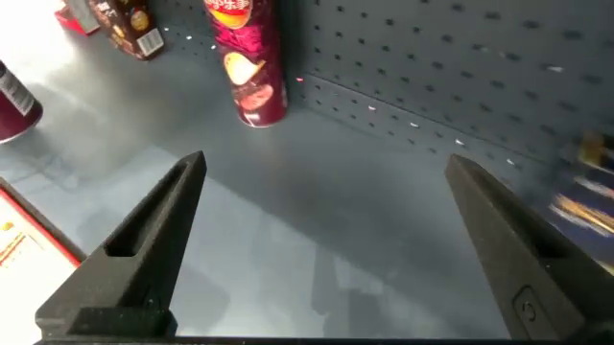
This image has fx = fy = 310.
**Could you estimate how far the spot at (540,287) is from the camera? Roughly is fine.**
0.07 meters.

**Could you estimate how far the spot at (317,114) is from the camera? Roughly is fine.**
0.41 meters.

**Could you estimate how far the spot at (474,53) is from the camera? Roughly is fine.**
0.25 meters.

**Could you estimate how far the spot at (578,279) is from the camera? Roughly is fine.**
0.07 meters.

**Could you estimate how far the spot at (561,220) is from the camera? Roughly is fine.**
0.26 meters.

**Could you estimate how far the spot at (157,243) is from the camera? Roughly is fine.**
0.08 meters.

